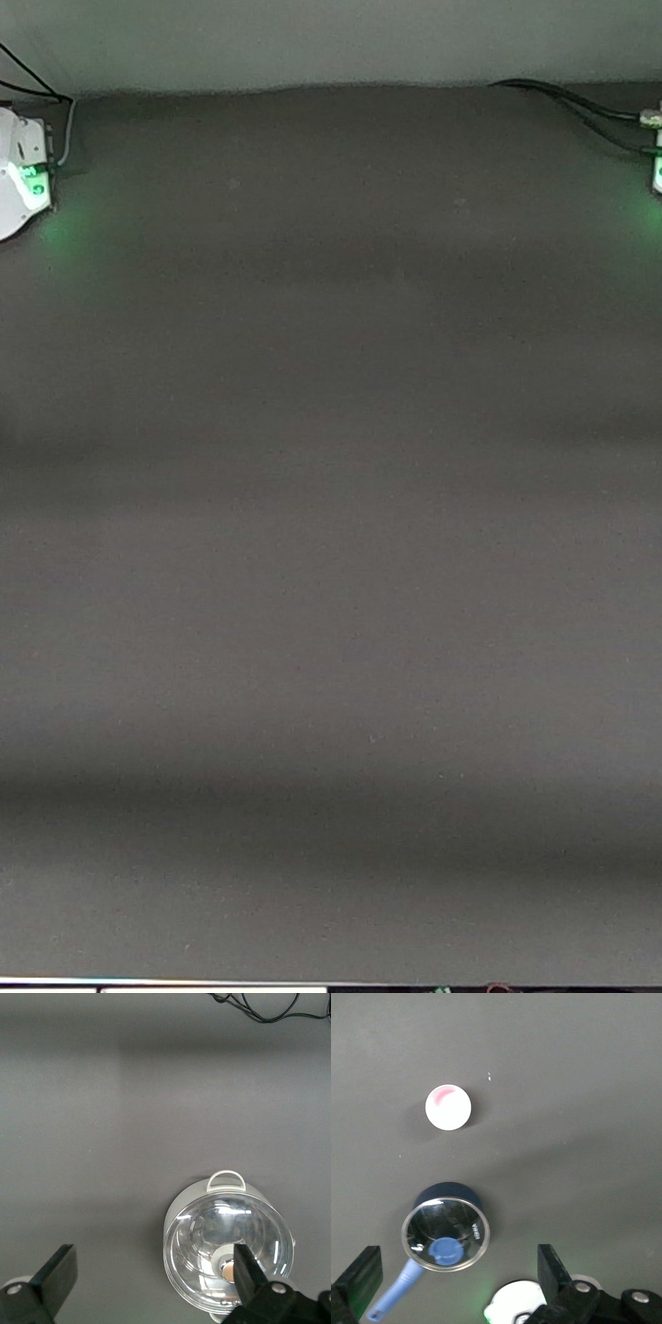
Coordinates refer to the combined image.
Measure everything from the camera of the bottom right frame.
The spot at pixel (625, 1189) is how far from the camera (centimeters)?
About 65 centimetres.

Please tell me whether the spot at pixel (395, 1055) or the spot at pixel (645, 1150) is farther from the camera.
The spot at pixel (645, 1150).

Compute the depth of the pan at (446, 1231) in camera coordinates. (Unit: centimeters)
About 51 centimetres.

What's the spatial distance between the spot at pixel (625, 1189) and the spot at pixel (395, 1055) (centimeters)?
About 58 centimetres.

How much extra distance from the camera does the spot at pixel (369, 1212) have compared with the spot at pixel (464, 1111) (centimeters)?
About 10 centimetres.

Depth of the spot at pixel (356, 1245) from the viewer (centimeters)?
About 58 centimetres.

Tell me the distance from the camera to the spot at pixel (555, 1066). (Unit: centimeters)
About 53 centimetres.

